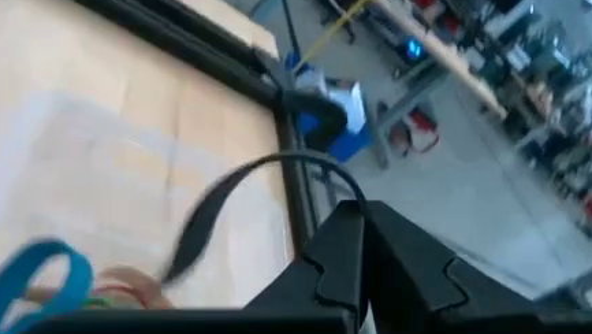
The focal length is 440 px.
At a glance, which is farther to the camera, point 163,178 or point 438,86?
point 438,86

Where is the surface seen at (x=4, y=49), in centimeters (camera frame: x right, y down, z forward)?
(-19.1, -7.7, 29.1)

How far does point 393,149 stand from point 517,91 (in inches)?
107.97

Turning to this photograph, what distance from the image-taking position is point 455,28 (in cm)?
292.2

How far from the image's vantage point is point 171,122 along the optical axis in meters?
0.359

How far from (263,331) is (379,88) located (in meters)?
3.430

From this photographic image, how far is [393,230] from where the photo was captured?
0.085m

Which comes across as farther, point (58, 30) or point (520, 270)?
point (520, 270)

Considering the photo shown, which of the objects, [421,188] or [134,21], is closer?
[134,21]

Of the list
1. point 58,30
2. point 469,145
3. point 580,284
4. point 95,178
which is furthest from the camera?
point 469,145

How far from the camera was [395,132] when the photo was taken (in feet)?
10.192

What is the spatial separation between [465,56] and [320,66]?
95.3 cm

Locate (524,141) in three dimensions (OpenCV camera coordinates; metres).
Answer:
(2.669, -0.295, 5.004)

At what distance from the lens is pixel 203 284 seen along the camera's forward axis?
0.286 m

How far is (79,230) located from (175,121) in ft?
0.444

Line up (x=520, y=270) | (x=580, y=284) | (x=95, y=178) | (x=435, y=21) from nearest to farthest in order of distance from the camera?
(x=95, y=178)
(x=580, y=284)
(x=435, y=21)
(x=520, y=270)

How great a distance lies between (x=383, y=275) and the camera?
8.3 centimetres

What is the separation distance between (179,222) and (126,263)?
51mm

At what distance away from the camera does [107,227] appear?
0.871 ft

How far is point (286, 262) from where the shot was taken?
35.2 cm

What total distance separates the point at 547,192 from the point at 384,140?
3.275m

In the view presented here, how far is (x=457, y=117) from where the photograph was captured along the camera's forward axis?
4.990m

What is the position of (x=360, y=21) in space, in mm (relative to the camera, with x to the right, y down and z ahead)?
(619, -1398, 4137)
